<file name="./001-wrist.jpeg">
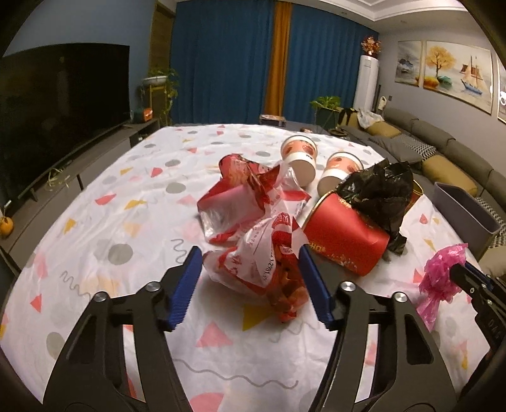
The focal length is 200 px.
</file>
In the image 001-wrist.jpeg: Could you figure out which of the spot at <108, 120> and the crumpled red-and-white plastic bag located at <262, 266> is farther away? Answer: The spot at <108, 120>.
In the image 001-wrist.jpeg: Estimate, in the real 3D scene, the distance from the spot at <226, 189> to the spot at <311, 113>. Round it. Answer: Around 11 feet.
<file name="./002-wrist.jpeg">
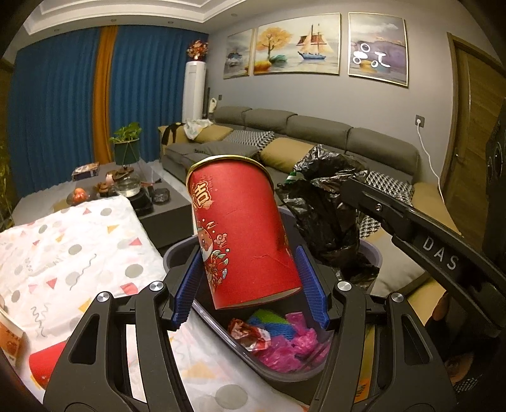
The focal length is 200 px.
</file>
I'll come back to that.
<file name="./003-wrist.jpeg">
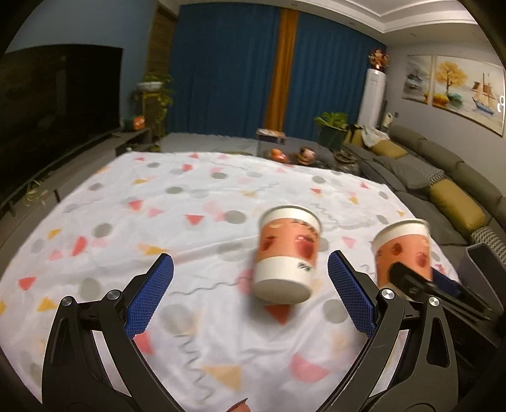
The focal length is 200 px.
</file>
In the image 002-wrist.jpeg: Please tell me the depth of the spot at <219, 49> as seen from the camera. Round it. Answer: Around 8 feet.
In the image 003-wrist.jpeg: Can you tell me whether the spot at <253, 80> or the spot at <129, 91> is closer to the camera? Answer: The spot at <129, 91>.
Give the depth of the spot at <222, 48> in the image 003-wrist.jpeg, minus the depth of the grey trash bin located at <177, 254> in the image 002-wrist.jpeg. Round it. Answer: 6 feet.
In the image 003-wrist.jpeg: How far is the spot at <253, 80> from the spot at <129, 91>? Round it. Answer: Around 6 feet.
